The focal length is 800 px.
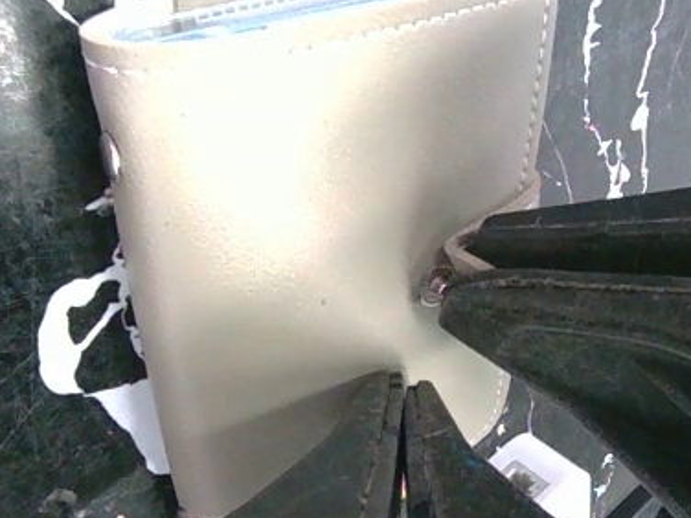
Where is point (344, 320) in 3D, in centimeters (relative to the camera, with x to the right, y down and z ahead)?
(0.0, 1.0, 13.3)

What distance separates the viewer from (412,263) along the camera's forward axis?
0.137 metres

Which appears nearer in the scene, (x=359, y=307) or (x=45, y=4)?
(x=45, y=4)

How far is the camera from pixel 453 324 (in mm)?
131

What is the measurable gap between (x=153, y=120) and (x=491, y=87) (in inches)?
2.24

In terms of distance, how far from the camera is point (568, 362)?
0.389 ft

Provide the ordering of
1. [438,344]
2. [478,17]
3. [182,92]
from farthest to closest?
[438,344], [478,17], [182,92]

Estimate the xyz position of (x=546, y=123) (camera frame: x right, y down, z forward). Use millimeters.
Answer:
(46, -31, 180)

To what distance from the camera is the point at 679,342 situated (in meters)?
0.099

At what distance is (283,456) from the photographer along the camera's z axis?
14.1cm

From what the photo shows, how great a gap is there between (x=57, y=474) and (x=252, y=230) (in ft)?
0.182

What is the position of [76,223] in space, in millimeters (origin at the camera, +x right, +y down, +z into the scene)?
(-38, -5, 118)

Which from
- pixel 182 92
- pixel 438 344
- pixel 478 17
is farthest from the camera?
pixel 438 344

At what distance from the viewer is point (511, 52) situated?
0.130m

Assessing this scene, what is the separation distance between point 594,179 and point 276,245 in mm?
113

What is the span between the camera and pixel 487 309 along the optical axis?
123 millimetres

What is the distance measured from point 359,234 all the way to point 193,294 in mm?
28

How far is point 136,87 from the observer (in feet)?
0.325

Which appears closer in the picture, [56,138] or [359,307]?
[56,138]

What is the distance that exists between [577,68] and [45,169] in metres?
0.119

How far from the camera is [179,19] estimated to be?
0.362 ft

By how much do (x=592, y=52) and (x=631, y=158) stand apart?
0.041 metres
